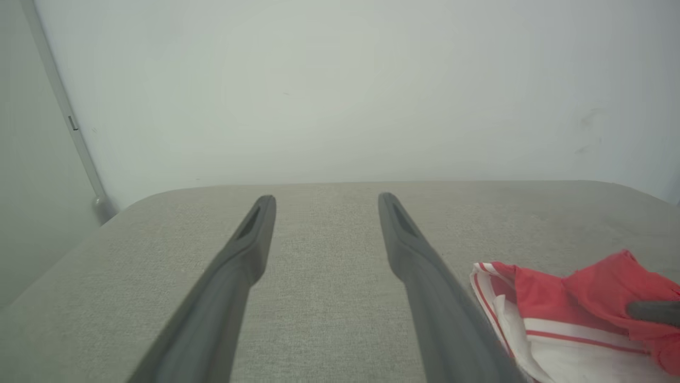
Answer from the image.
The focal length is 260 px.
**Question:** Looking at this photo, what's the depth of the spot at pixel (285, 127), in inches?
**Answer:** The depth is 26.4 inches.

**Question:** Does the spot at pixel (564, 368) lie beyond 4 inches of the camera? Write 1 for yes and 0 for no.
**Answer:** 1

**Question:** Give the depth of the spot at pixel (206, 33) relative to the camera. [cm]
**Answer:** The spot at pixel (206, 33) sits about 57.2 centimeters away.

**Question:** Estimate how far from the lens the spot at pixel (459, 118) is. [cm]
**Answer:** It's roughly 68.8 centimeters from the lens.

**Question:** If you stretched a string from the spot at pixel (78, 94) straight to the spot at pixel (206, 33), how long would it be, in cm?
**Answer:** roughly 36.3 centimeters

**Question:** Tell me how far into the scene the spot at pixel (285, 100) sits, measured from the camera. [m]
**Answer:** Around 0.643 meters.

